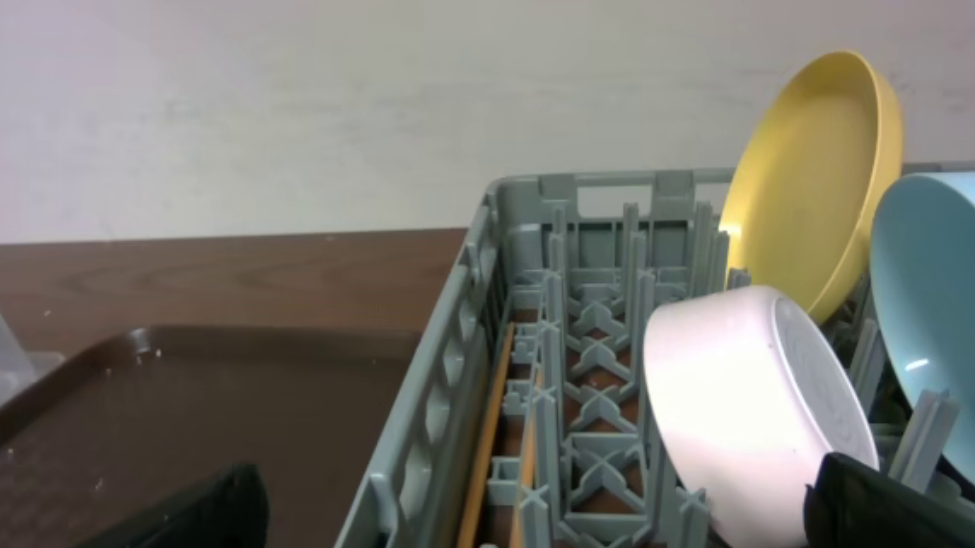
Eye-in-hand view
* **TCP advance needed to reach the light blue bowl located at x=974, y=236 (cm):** 10.3
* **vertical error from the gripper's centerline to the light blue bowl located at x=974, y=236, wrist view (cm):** 1.6 up
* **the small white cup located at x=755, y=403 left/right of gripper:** right
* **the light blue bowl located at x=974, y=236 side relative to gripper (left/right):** right
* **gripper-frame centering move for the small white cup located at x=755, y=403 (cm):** 8.1 right and 4.3 down
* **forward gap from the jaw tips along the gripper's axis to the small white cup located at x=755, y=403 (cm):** 9.4
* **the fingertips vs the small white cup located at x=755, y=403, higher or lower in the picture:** lower
